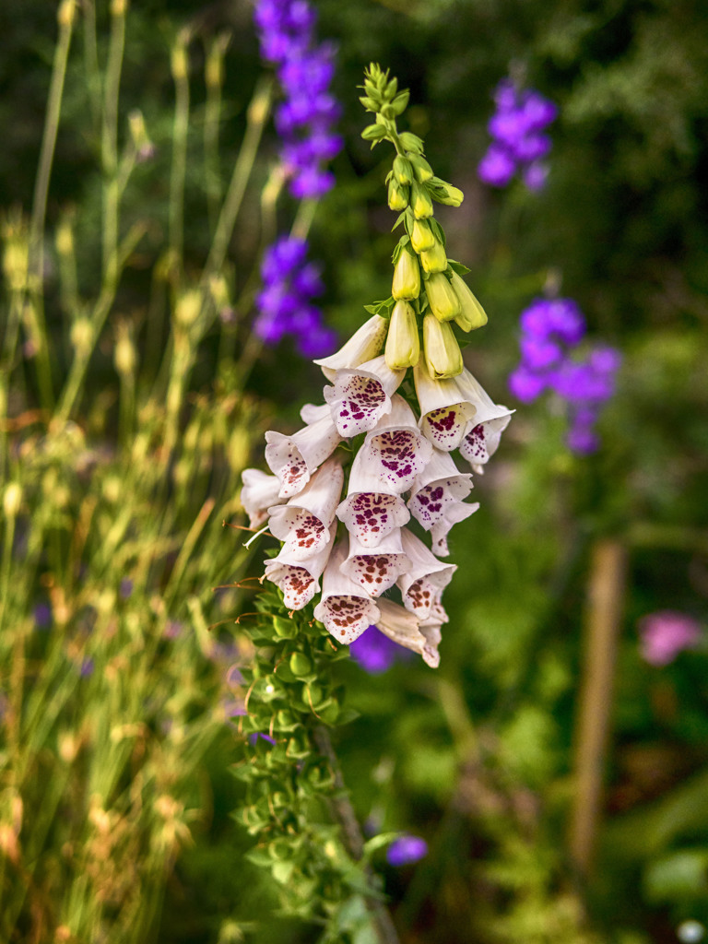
Find the distance between the unopened bud cluster and the camera. Measure in mm. Return JSON.
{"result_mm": 285}

Find the distance between pixel x=283, y=631 and the camera. Measure in mm. Return JSON.
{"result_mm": 317}

Find the distance between pixel x=312, y=529 and the camera. Measure in mm. Return JSON.
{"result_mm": 310}

Find the distance between pixel x=488, y=419 and the camera. Measure in mm. Return JSON.
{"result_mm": 313}

